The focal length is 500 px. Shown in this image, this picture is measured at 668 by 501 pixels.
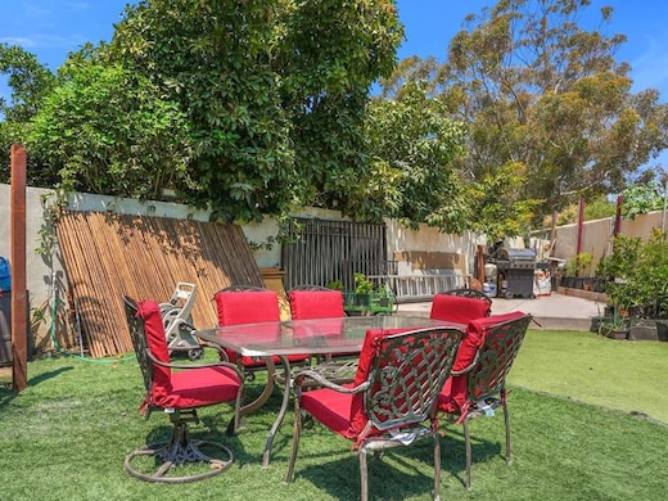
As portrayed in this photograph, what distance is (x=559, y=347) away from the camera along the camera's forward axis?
6859 mm

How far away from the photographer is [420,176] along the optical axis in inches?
428

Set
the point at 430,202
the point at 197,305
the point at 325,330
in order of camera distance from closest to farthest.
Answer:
the point at 325,330, the point at 197,305, the point at 430,202

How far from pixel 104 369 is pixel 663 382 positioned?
18.8ft

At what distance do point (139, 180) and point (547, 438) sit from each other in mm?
5666

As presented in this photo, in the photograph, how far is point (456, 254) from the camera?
12.2m

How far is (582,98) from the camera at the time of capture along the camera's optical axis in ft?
69.5

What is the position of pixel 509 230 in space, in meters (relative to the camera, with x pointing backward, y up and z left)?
(-13.51, 0.53, -4.67)

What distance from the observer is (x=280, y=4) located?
7.81m

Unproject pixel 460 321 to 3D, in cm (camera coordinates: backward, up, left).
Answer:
(-416, -59, -104)

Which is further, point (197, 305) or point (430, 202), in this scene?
point (430, 202)

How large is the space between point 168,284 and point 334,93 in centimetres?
421

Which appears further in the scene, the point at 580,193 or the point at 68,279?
the point at 580,193

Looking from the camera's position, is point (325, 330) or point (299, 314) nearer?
point (325, 330)

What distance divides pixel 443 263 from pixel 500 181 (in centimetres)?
363

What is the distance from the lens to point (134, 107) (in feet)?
21.3

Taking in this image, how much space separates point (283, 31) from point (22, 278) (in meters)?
5.64

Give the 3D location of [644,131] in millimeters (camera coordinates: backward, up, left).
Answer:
(-21467, 4991, -13026)

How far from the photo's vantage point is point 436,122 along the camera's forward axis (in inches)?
442

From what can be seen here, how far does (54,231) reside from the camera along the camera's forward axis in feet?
18.9

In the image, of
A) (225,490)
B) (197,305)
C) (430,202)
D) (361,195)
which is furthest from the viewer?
(430,202)

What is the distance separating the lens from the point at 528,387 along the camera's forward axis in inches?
193

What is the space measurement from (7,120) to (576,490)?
1150 centimetres
